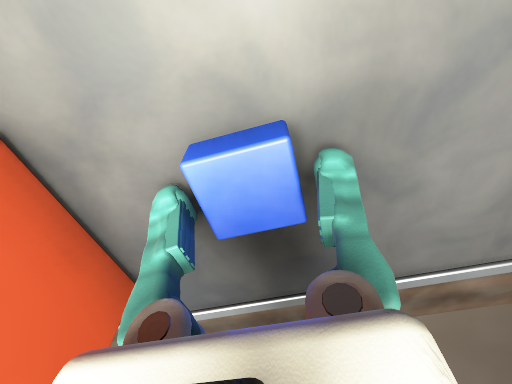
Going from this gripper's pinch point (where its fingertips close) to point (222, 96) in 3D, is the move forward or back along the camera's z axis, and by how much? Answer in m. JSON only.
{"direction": "back", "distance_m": 0.023}

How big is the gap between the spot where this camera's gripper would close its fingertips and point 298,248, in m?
0.054

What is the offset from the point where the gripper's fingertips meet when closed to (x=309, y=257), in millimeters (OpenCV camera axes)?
(36, 43, 34)

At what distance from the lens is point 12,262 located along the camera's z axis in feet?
0.328

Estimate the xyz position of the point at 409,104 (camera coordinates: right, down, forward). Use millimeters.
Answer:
(62, -36, 102)

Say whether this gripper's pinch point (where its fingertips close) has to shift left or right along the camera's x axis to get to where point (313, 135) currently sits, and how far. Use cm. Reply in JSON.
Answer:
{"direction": "right", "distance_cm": 2.7}

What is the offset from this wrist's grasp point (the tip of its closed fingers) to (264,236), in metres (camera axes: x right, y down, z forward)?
(0.007, 0.028, 0.023)

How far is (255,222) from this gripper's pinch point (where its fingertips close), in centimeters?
1.9

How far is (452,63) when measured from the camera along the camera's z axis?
0.094 m

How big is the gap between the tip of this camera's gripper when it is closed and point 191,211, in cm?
3.1

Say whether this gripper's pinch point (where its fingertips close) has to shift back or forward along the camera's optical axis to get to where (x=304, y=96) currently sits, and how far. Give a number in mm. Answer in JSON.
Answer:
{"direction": "back", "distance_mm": 23}

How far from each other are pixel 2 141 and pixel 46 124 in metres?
0.020

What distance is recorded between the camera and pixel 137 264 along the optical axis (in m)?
0.159

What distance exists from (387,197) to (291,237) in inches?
2.17

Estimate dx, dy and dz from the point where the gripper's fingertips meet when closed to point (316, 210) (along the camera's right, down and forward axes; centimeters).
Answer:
(3.5, 1.3, 1.2)

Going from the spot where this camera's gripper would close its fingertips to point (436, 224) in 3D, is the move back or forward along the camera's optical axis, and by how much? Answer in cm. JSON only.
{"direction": "forward", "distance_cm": 1.8}

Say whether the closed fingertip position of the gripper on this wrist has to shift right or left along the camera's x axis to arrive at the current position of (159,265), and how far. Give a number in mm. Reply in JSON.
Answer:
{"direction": "left", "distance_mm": 32}

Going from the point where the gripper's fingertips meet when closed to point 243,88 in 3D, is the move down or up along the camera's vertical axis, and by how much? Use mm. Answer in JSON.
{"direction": "up", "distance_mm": 38}

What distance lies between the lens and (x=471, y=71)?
0.095 meters

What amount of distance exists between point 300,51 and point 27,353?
155mm
